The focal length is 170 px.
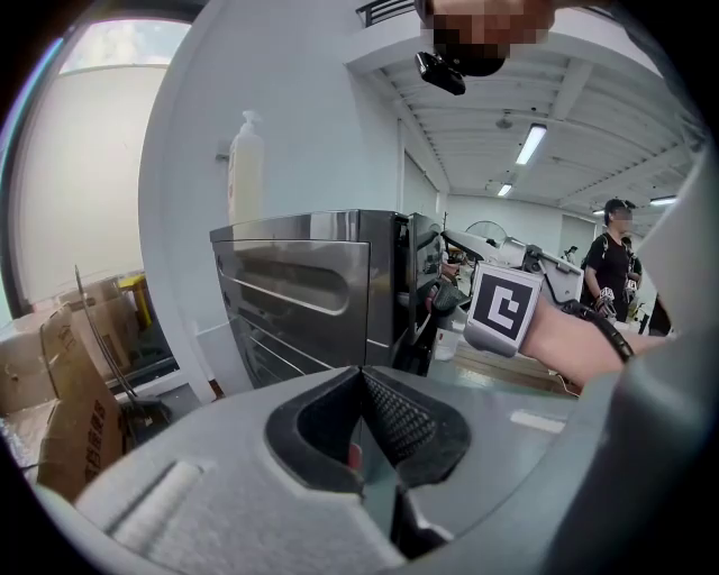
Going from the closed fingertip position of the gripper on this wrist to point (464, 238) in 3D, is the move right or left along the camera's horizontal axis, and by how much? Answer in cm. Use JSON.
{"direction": "right", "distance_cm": 12.9}

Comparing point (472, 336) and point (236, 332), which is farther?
point (236, 332)

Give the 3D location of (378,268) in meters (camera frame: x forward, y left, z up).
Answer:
(0.157, -0.019, 0.016)

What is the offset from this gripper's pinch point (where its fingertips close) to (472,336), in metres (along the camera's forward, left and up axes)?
(0.028, -0.100, 0.006)

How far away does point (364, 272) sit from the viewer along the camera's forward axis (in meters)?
0.165

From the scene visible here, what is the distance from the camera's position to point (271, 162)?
71.1 centimetres

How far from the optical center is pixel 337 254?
17.4cm

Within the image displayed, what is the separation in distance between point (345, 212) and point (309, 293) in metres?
0.109

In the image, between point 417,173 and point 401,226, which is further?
point 417,173

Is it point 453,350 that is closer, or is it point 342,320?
point 342,320

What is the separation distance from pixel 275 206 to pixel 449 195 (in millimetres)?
5956

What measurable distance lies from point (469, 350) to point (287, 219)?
174.6cm

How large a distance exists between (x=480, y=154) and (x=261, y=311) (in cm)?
427.5

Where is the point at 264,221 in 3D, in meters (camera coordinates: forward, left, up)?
(0.218, 0.135, 0.093)

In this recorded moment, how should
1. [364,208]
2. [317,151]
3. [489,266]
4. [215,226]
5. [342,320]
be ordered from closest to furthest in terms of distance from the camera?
1. [489,266]
2. [342,320]
3. [215,226]
4. [317,151]
5. [364,208]

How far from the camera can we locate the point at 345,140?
1.070 metres

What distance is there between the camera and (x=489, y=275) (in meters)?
0.122

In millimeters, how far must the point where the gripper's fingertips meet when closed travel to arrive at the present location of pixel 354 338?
86

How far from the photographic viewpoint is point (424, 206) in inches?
144.08

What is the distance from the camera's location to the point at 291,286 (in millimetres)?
225

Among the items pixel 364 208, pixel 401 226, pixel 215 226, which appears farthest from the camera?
pixel 364 208

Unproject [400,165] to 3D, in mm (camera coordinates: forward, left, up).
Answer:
(1885, -551, 1560)

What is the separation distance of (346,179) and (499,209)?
18.106ft

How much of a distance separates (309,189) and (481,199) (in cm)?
581.2

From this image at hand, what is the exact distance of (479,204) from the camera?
4395 millimetres

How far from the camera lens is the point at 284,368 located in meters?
0.314

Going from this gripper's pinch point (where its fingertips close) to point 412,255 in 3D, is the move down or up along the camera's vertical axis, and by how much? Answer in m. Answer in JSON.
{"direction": "up", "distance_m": 0.083}
